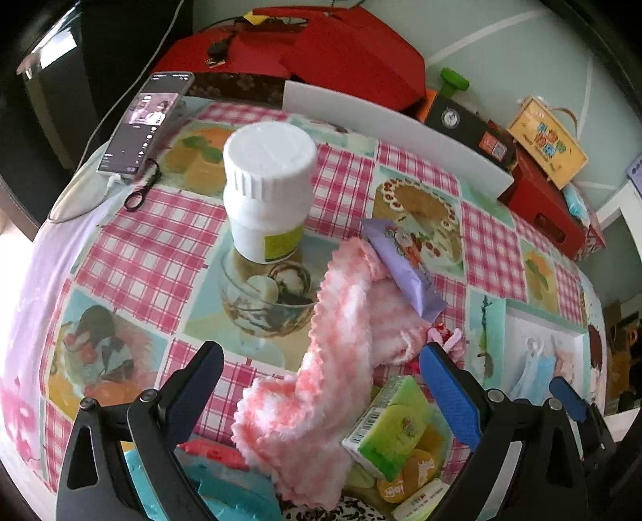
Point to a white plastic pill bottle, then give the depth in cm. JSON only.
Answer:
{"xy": [267, 188], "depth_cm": 11.2}

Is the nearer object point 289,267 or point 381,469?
point 381,469

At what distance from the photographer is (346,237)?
220 mm

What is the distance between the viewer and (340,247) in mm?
191

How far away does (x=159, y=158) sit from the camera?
0.22 metres

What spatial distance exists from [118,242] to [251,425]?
0.634 feet

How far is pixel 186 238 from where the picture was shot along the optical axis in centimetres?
18.9

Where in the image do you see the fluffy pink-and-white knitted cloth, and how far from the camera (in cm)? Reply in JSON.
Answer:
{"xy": [321, 384], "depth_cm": 12.4}

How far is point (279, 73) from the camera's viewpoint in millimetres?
281

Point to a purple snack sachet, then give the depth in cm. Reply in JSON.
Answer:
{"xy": [405, 265], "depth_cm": 17.8}

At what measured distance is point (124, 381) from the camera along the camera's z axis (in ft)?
0.43

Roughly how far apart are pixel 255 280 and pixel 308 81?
311 mm

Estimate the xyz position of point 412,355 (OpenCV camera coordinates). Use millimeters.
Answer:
(67, 58, 165)

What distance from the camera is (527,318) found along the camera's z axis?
0.22 metres

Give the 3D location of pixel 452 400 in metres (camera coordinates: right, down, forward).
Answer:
(0.049, 0.047, 0.074)

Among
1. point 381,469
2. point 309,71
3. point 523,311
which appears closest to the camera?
point 381,469

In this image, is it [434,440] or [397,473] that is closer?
[397,473]

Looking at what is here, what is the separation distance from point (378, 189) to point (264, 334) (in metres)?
0.19

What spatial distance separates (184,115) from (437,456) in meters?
0.48

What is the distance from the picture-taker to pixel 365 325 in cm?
16.1

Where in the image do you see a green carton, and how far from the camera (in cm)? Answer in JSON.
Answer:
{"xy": [386, 432], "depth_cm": 12.1}
